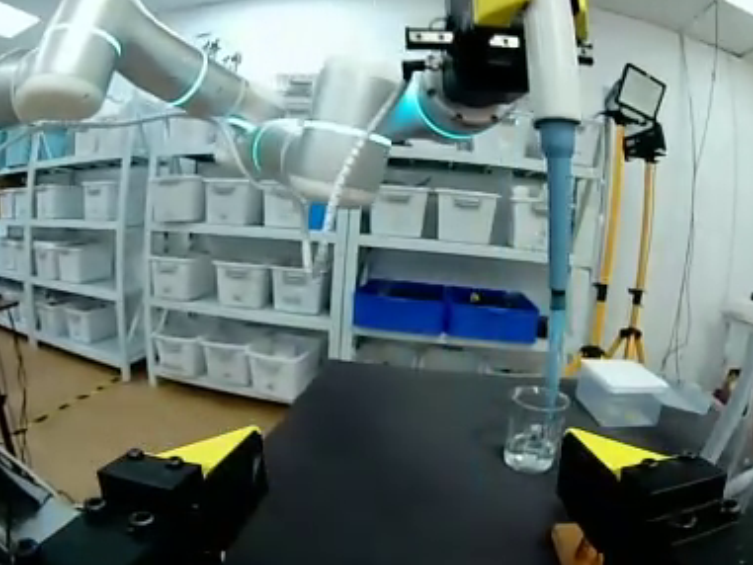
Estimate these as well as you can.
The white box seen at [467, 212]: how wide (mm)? 240mm.
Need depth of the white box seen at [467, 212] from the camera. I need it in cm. 183.7cm.
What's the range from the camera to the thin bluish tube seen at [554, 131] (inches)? 6.9in.
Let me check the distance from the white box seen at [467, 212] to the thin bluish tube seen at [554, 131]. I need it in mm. 1691mm.
